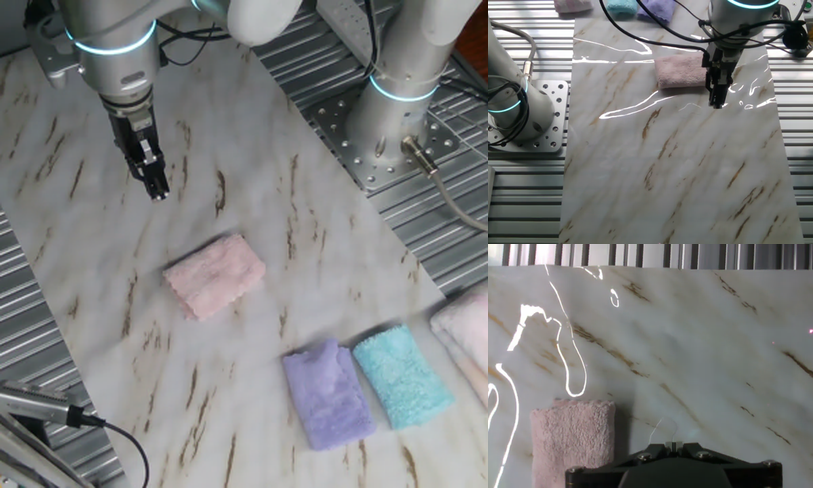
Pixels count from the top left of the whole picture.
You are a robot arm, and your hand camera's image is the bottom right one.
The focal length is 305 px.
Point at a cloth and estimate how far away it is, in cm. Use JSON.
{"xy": [572, 440], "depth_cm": 37.0}
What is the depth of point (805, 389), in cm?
41.8
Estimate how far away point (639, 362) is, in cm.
42.4
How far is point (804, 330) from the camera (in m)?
0.425
